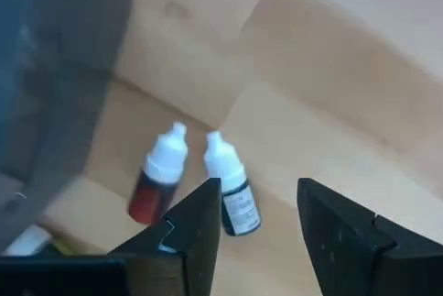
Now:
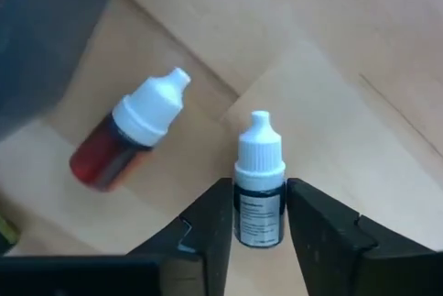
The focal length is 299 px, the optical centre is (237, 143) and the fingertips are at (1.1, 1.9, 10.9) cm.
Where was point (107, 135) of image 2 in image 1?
[146, 185]
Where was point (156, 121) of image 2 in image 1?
[173, 165]
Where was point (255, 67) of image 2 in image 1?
[221, 106]
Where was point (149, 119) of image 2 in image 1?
[168, 165]
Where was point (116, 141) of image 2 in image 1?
[153, 187]
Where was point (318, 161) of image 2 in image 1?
[286, 161]
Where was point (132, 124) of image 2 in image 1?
[158, 172]
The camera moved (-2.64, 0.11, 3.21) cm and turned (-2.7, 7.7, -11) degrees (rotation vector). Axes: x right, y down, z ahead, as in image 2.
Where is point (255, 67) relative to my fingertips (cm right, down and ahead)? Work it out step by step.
Match in image 1: (221, 106)
Lens distortion: small
With the camera's turn undone = (221, 106) rotated by (2.7, -7.7, 11) degrees = (189, 85)
Shift in x = 189 − 255 = -66 px
Pixels from centre = 189 − 237 = -48 px
Depth = (focal length × move right − pixels from centre × move ahead) / shift = (299 × (-2.64) − (-48) × 3.21) / (-66) = (-789.36 − (-154.08)) / (-66) = -635.28 / (-66) = 9.6 cm
Right of the camera = (x − centre x) × depth / focal length = (255 − 237) × 9.6 / 299 = 0.6 cm
Down from the camera = (y − centre y) × depth / focal length = (67 − 143) × 9.6 / 299 = -2.4 cm
Offset = (right, down, depth) − fingertips = (0.6, -2.4, 9.6) − (1.1, 1.9, 10.9) = (-0.5, -4.3, -1.3) cm
If I closed now, would that point be between the fingertips? no
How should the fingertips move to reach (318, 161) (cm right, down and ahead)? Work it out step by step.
Match in image 1: (286, 161)
Lens distortion: small
With the camera's turn undone = (286, 161) rotated by (2.7, -7.7, 11) degrees = (243, 152)
Shift in x = 243 − 318 = -75 px
Pixels from centre = 243 − 237 = 6 px
Depth = (focal length × move right − pixels from centre × move ahead) / shift = (299 × (-2.64) − 6 × 3.21) / (-75) = (-789.36 − 19.26) / (-75) = -808.62 / (-75) = 10.8 cm
Right of the camera = (x − centre x) × depth / focal length = (318 − 237) × 10.8 / 299 = 2.9 cm
Down from the camera = (y − centre y) × depth / focal length = (161 − 143) × 10.8 / 299 = 0.7 cm
Offset = (right, down, depth) − fingertips = (2.9, 0.7, 10.8) − (1.1, 1.9, 10.9) = (1.8, -1.2, -0.1) cm
If I closed now, would that point be between the fingertips? maybe
